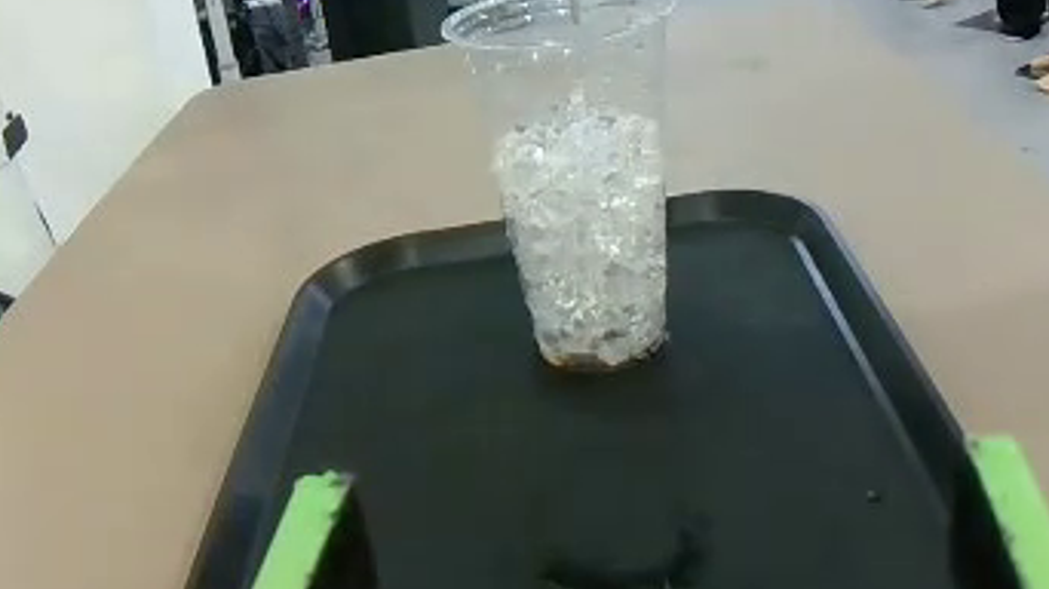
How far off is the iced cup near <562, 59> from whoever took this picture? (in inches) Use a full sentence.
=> Seen from the camera, the iced cup near <562, 59> lies at a depth of 15.6 inches.
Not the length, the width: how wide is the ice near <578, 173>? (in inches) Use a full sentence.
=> A grasp on the ice near <578, 173> requires a jaw opening of about 2.4 inches.
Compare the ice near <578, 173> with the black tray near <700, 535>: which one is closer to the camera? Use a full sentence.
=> Of the ice near <578, 173> and the black tray near <700, 535>, the shallower in depth is the black tray.
